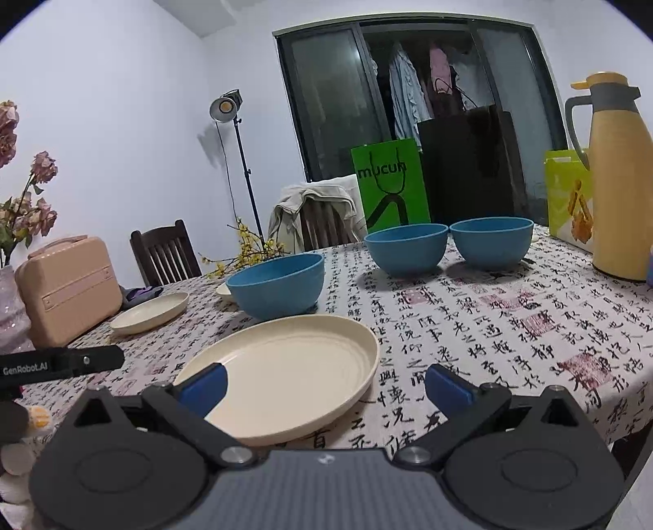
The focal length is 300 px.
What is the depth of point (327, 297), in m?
0.504
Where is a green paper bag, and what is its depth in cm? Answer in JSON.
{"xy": [388, 168], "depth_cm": 73.4}
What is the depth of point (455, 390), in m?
0.100
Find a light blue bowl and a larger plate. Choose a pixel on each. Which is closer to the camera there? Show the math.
Light blue bowl: pixel (284, 285), depth: about 38.9 cm
Larger plate: pixel (296, 372), depth: about 29.9 cm
Depths: 29.9 < 38.9
Closer: larger plate
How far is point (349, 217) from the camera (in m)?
1.463
